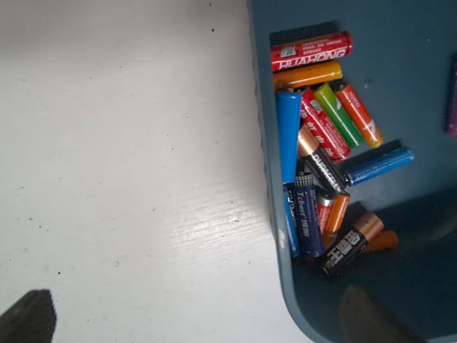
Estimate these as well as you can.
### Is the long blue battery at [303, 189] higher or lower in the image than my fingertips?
Higher

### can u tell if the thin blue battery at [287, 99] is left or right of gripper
Right

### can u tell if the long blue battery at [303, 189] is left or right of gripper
Right

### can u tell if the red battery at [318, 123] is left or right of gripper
Right

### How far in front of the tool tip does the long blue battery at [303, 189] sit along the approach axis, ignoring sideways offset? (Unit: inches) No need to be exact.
4 inches

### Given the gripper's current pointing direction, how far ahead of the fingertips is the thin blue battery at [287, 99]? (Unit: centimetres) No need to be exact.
10 centimetres

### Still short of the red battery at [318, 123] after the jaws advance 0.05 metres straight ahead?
Yes

